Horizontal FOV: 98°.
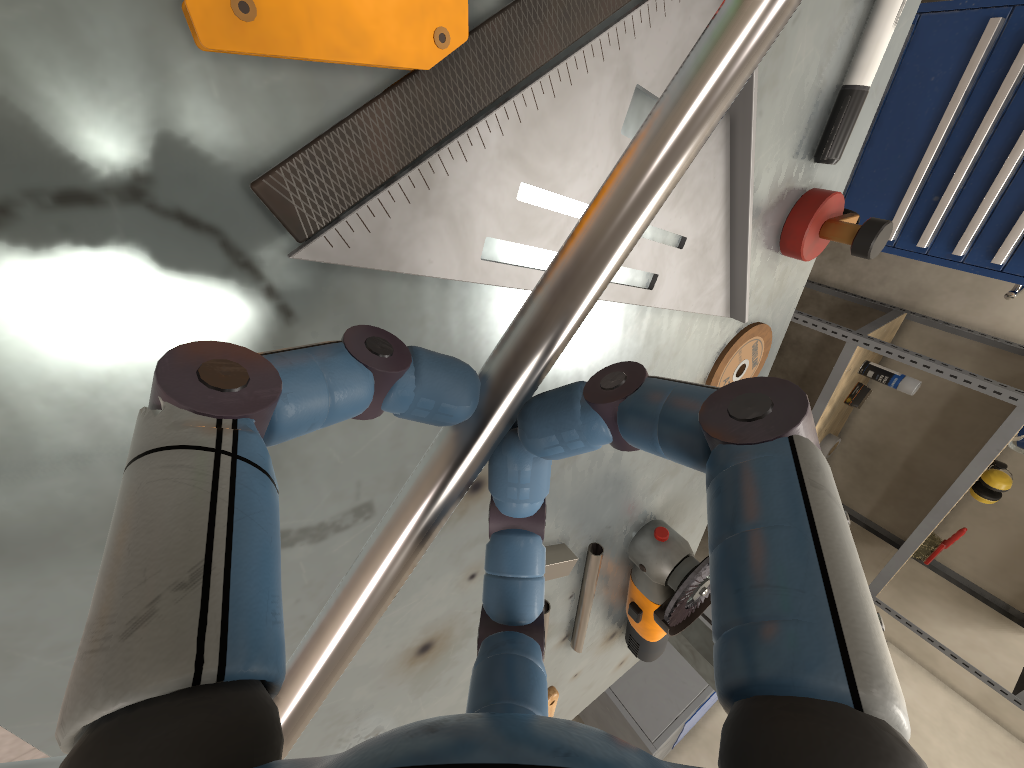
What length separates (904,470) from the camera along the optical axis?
2.094 metres

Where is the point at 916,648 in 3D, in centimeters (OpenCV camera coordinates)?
(210.2, 137.4, 229.7)

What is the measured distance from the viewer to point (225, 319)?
163 mm

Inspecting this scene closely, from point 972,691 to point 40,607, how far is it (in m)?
3.421

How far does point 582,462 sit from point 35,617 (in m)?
0.310

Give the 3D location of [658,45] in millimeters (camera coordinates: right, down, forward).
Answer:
(69, -160, 209)

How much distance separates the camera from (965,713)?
2.132 m

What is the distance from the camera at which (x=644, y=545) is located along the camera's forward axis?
0.494 m

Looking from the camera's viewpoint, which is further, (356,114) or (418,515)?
(356,114)

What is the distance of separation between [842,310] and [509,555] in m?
2.559

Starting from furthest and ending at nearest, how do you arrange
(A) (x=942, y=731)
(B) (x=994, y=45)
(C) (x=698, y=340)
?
1. (A) (x=942, y=731)
2. (B) (x=994, y=45)
3. (C) (x=698, y=340)

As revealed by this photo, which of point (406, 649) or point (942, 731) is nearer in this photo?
point (406, 649)

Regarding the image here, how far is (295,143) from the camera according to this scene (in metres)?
0.150

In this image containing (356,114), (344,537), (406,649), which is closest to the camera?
(356,114)

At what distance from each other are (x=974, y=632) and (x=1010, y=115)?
2.221m

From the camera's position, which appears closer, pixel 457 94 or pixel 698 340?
pixel 457 94

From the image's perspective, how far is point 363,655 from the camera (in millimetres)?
314

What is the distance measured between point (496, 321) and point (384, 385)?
14.5 cm

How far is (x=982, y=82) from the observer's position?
1243 mm

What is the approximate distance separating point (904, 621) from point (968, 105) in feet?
6.351

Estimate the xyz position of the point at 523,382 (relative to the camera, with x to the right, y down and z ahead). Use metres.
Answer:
(0.003, 0.000, 0.114)

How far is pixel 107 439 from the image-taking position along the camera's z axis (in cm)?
16.0

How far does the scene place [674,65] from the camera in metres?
0.220
